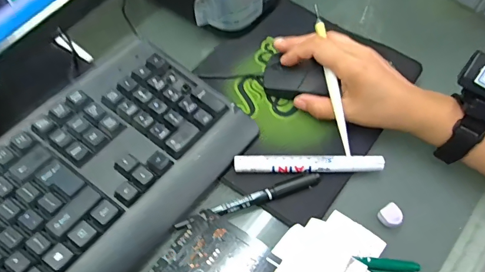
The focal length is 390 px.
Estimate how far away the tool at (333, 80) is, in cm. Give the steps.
Opposite edges: (314, 6), (350, 156)
Real size parallel to the image plane: about 15.1 cm
Apparent size = sqrt((350 - 314)^2 + (156 - 6)^2) = 154 px
Depth = focal length * real size / apparent size = 390 * 15.1 / 154 = 38.2 cm
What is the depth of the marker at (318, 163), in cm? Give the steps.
Opposite edges: (233, 164), (384, 164)
Real size parallel to the image plane: about 14.7 cm
Apparent size = 384 - 233 = 151 px
Depth = focal length * real size / apparent size = 390 * 14.7 / 151 = 38.0 cm
